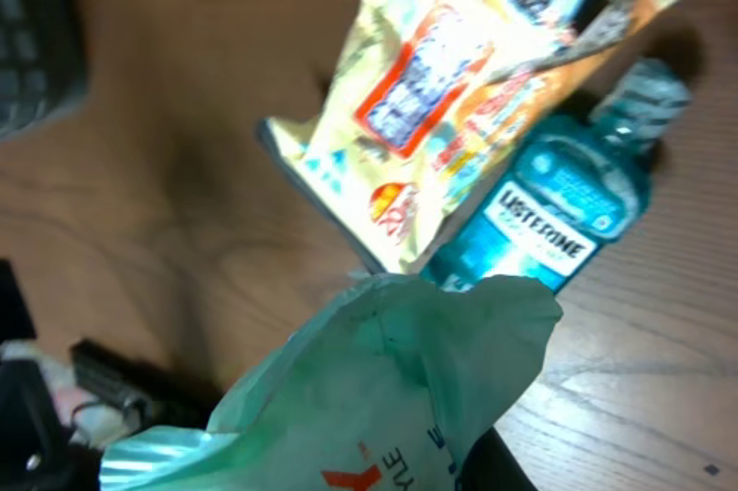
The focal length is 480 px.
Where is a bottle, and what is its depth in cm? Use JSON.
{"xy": [567, 199], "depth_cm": 24.4}
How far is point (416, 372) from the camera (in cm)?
7.7
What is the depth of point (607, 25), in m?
0.23
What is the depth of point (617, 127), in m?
0.23
